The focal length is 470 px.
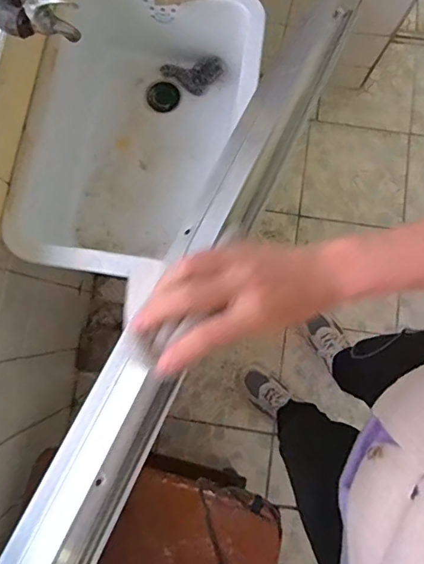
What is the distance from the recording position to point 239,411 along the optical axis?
141.5cm

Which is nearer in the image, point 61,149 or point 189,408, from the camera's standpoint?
point 61,149

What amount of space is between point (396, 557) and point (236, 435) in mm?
1112

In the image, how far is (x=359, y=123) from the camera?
1470 millimetres

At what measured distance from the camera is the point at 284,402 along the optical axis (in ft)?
4.194

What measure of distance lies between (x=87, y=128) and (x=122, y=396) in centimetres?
70.9

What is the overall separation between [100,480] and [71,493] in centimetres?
2.2

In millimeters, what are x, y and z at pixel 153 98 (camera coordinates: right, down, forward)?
(-125, -392, 962)

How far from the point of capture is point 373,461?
459mm

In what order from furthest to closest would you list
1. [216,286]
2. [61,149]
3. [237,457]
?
[237,457] > [61,149] > [216,286]

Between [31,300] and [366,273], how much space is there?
0.772m

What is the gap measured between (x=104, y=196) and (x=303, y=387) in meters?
0.825

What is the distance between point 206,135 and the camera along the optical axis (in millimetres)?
920

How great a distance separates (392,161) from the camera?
1.473 meters

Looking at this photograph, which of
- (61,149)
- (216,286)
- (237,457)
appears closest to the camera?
(216,286)

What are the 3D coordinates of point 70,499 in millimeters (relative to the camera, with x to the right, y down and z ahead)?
(-102, 154, 362)

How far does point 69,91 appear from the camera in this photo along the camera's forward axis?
0.891 meters

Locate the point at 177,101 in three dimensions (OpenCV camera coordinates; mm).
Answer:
(-73, -384, 961)

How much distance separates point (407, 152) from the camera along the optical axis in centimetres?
147.1

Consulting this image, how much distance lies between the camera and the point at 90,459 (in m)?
0.370

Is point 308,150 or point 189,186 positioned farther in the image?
point 308,150

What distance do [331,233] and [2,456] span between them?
3.358ft

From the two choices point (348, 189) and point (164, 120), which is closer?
point (164, 120)
